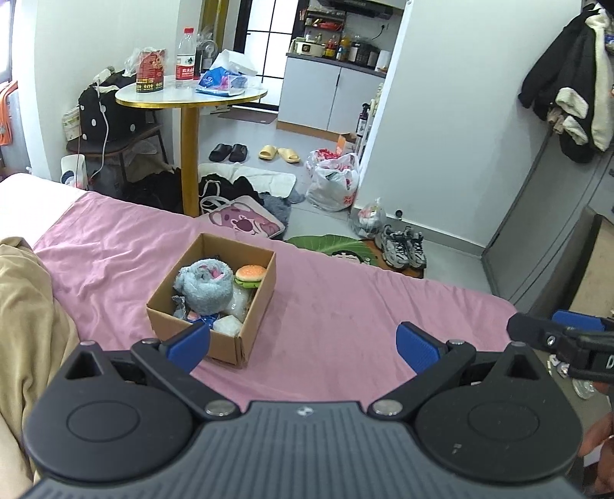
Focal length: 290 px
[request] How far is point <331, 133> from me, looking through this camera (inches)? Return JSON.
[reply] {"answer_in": 96.0}
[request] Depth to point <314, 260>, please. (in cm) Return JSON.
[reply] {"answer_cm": 63.0}
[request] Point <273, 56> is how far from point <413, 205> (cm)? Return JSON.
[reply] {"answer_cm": 222.4}
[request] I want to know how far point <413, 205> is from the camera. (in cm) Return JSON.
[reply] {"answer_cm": 149.5}
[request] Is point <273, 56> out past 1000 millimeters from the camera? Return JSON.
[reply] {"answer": true}
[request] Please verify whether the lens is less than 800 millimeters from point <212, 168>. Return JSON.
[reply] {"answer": false}
